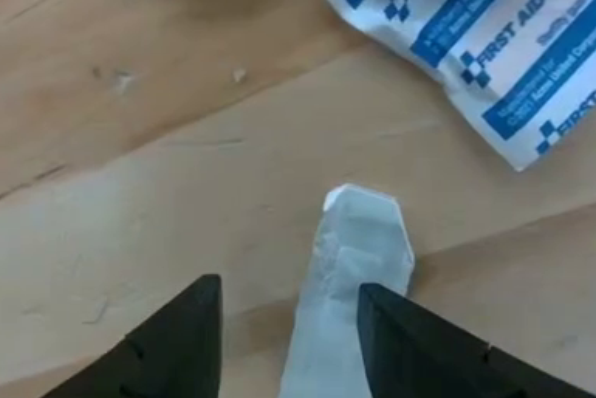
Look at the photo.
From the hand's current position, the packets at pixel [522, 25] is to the right.
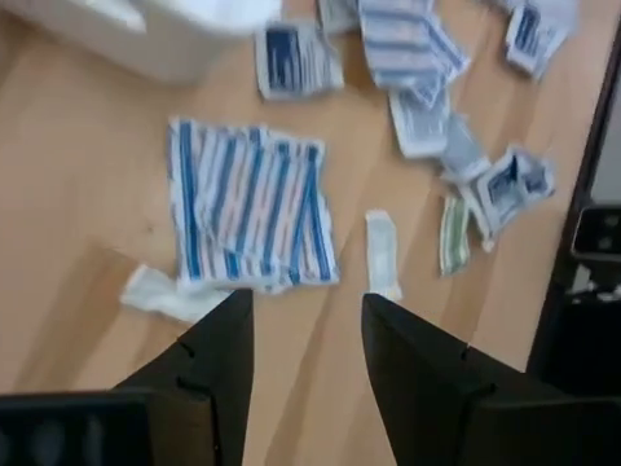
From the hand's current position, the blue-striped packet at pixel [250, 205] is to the left.
